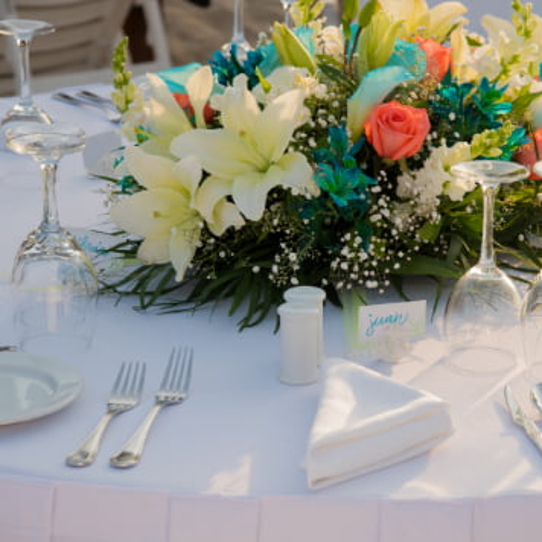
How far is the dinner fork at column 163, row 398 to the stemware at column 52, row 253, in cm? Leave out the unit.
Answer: 20.0
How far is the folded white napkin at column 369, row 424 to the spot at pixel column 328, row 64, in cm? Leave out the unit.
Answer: 50.7
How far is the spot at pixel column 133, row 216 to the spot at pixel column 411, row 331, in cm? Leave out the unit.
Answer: 30.5
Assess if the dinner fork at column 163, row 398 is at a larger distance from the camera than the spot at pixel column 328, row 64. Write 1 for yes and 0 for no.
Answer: 0
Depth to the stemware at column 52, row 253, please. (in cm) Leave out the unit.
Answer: 156.0
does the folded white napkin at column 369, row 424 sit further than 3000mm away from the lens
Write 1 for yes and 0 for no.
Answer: 0
